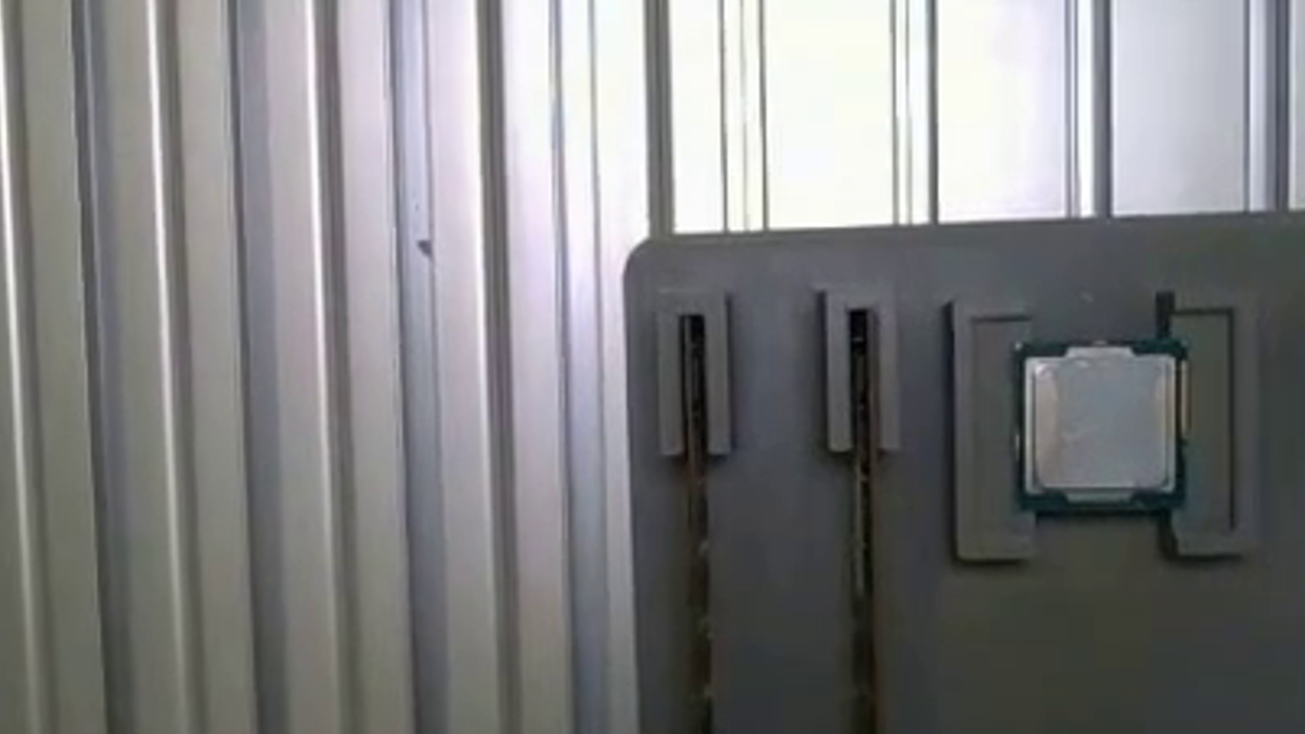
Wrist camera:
Q: How wide is the small silver chip near (1098, 401), so I know how far to open the claw?
A: 3.3 cm
